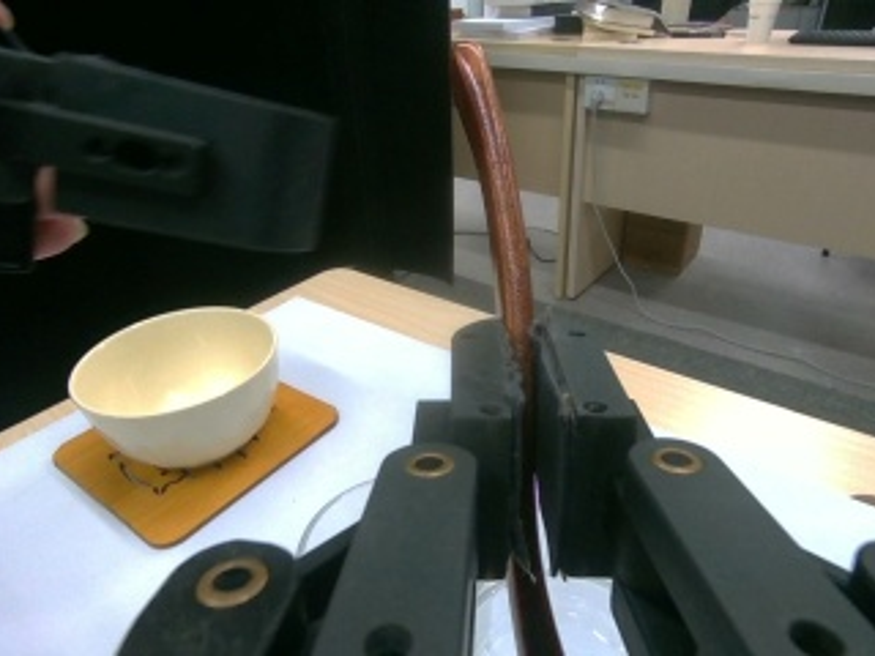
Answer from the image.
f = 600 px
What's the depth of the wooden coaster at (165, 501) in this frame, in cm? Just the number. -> 35.2
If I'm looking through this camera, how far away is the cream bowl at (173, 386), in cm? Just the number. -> 41.9
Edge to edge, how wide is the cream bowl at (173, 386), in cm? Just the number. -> 11.9
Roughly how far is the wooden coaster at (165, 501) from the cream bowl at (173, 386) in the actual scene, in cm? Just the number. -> 9.5
